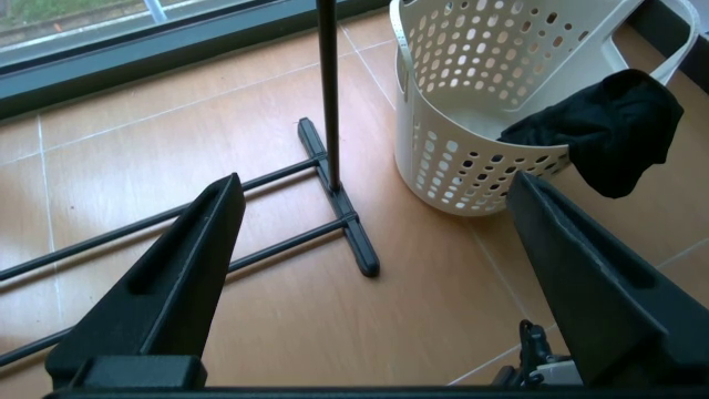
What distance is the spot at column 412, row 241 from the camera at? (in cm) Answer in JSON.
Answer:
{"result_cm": 76.7}
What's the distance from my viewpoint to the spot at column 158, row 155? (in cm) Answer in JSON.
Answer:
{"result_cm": 83.5}
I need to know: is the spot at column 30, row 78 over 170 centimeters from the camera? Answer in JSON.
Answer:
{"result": false}
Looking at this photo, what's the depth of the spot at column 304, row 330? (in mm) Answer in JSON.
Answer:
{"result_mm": 674}
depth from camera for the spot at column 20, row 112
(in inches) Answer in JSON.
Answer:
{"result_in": 33.7}
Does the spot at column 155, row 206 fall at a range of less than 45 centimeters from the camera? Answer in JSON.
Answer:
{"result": false}
